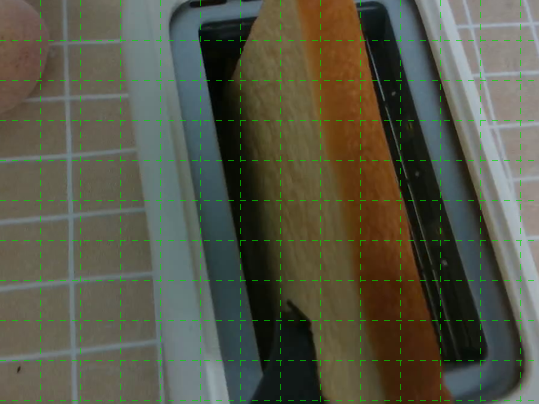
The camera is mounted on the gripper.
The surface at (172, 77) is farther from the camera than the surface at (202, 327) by 2.4 cm.
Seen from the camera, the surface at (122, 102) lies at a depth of 35.6 cm.
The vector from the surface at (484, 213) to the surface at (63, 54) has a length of 28.7 cm.
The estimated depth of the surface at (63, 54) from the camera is 35.6 cm.
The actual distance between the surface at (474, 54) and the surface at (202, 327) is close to 36.0 cm.
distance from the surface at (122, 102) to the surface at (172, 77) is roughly 19.0 cm
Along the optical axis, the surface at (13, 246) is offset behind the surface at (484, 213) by 12.8 cm.
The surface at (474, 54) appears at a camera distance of 43.3 cm.
